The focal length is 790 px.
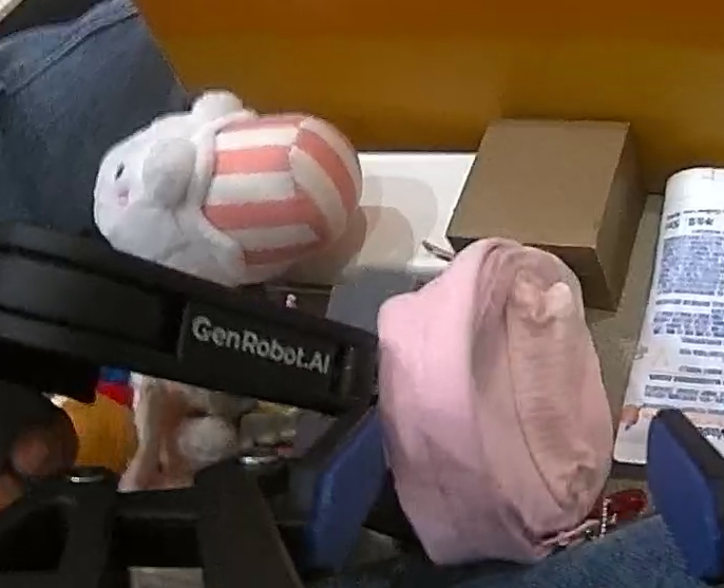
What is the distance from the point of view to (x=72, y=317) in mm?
139

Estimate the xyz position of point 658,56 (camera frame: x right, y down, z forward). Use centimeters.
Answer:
(10.1, -8.2, 25.0)

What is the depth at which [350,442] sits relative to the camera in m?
0.11

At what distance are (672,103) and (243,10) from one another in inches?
7.30

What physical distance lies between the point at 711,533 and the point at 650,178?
24.1cm

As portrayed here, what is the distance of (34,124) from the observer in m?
0.43

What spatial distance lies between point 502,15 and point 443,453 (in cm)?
16.9

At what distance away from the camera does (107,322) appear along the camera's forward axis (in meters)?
0.14

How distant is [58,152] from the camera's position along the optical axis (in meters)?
0.43

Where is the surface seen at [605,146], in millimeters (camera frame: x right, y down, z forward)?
(89, -55, 278)

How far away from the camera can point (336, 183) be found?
279mm

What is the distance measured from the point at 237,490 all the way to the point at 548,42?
0.23 m

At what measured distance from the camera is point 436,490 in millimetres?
175

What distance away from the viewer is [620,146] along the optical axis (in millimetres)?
275

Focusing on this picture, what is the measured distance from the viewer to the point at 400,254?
0.30m

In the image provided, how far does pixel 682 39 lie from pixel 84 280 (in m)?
0.20

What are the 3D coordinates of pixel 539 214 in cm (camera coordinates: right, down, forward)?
(6.1, -2.7, 26.9)
